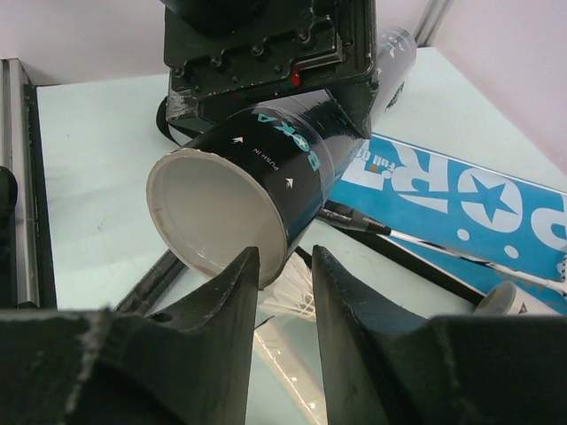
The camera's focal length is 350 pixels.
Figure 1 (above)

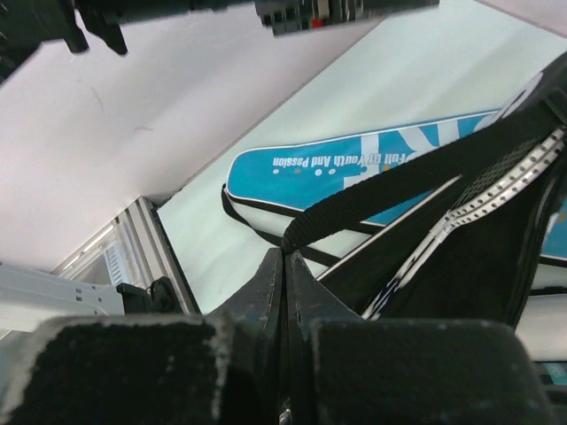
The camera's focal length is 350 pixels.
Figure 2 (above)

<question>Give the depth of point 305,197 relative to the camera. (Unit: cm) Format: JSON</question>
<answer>{"result_cm": 56.6}</answer>
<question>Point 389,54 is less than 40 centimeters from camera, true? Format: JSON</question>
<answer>{"result": false}</answer>
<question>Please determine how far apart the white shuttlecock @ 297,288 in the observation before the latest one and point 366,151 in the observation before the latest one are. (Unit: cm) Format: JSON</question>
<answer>{"result_cm": 23.9}</answer>
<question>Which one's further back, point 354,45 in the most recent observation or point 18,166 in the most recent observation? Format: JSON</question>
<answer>{"result": "point 354,45 in the most recent observation"}</answer>
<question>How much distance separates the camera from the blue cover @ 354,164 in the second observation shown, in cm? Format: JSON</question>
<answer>{"result_cm": 55.3}</answer>
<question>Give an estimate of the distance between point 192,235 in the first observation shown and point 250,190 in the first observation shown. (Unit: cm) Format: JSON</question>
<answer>{"result_cm": 4.4}</answer>
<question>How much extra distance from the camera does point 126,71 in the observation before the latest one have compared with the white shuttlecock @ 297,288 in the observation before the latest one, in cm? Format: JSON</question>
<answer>{"result_cm": 23.8}</answer>
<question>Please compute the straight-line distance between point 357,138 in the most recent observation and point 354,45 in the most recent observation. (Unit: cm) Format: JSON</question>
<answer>{"result_cm": 22.8}</answer>
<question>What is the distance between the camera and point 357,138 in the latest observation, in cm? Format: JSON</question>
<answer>{"result_cm": 57.0}</answer>
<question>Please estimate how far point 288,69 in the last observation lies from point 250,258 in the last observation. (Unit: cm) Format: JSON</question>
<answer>{"result_cm": 39.6}</answer>
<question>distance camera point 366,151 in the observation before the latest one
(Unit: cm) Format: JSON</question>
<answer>{"result_cm": 46.9}</answer>
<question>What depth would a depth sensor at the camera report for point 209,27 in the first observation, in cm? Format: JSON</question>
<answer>{"result_cm": 13.8}</answer>
